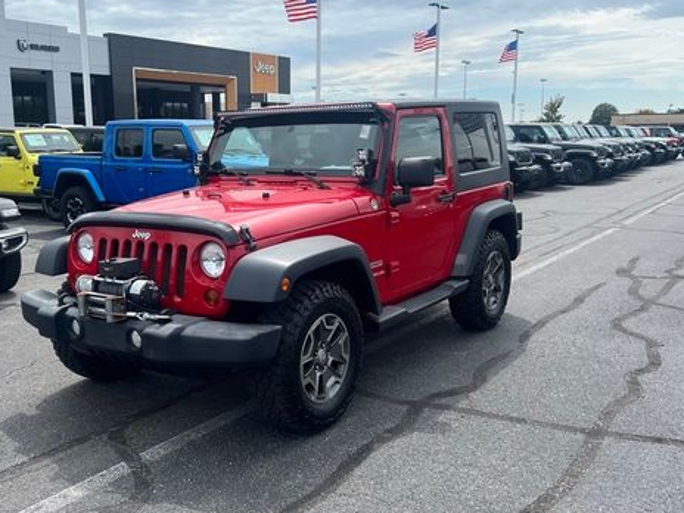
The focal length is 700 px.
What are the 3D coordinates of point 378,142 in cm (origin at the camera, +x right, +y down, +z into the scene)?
(24, -76, 471)

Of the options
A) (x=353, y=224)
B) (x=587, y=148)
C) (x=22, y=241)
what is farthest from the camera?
(x=587, y=148)

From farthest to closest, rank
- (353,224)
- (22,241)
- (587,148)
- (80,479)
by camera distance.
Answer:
1. (587,148)
2. (22,241)
3. (353,224)
4. (80,479)

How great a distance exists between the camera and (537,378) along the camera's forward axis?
16.3 ft

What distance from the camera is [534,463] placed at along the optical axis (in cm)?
367

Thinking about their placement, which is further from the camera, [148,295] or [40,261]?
[40,261]

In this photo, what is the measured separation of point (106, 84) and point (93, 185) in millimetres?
28353

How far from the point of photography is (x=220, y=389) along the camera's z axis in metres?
4.59

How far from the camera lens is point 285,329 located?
12.0ft

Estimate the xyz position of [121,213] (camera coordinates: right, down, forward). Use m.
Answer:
(-1.30, -0.26, 4.07)

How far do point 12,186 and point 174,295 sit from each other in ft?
39.1

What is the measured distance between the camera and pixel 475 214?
5807 millimetres

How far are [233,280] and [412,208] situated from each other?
1.82m

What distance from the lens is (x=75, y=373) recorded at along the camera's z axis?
4.69 metres

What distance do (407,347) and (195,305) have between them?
7.87 ft

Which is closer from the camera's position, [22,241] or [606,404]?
[606,404]

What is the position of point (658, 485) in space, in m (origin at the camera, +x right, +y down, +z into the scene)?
(1.52, 1.10, 3.48)

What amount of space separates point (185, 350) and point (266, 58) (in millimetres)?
46491

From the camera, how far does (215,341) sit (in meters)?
3.37

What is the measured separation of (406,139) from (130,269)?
7.16ft

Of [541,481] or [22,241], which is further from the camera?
[22,241]

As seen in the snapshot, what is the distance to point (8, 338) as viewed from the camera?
19.1 ft

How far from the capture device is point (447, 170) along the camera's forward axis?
547 centimetres
